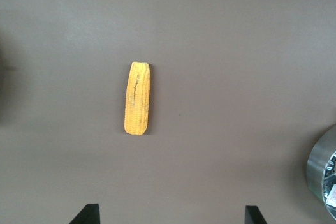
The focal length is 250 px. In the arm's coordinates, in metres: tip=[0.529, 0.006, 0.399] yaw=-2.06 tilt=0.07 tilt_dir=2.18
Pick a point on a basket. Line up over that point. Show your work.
Basket: at (322, 167)
Going straight down, the gripper lands at: (190, 115)
Gap right in the picture ~ 0.272 m
Gap up in the picture ~ -0.099 m
Picture right, in the arm's axes = (cos(yaw), sin(yaw)) = (cos(-2.06), sin(-2.06)) = (-0.470, -0.883)
Picture up, in the arm's axes = (-sin(yaw), cos(yaw)) = (0.883, -0.470)
Move = gap right * picture right + gap up * picture up = 0.272 * (-0.470, -0.883) + (-0.099) * (0.883, -0.470) = (-0.215, -0.194) m
Target = tip + move = (0.529, 0.006) + (-0.215, -0.194) = (0.314, -0.188) m
Distance to move = sqrt((-0.215)**2 + (-0.194)**2) = 0.290 m
Lined up to begin with (within 0.02 m)? 0.290 >= 0.02, so no
